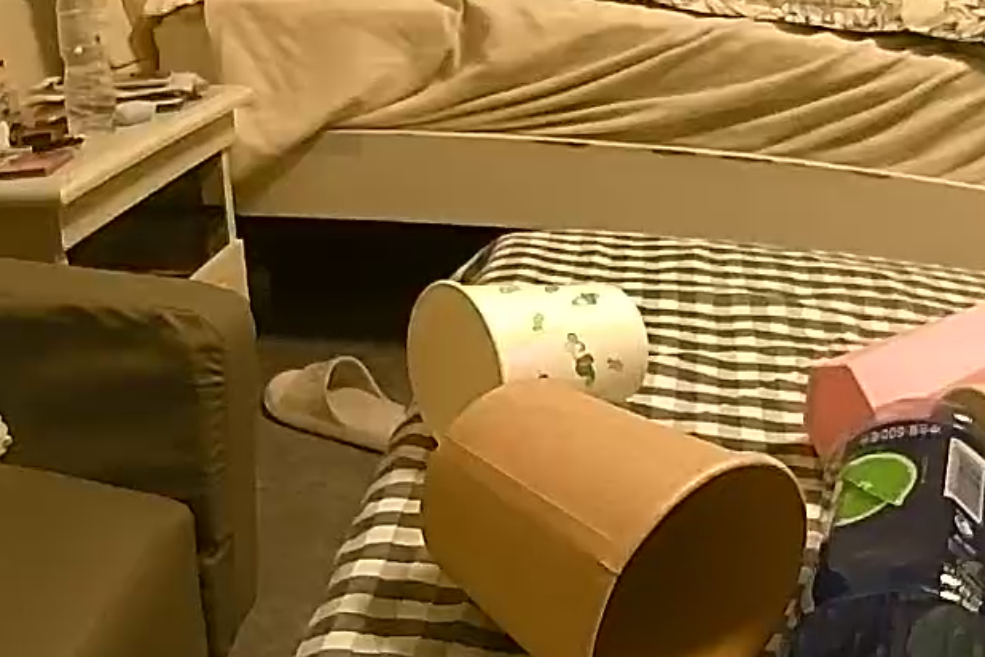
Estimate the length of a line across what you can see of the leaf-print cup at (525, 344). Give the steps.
Real span ≈ 9.9 cm
Opposite edges: (408, 366), (645, 322)
Span in pixels = √((645 − 408)² + (366 − 322)²) = 241 px
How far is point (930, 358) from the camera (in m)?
0.374
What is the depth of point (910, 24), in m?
1.202
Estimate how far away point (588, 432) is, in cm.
27.3
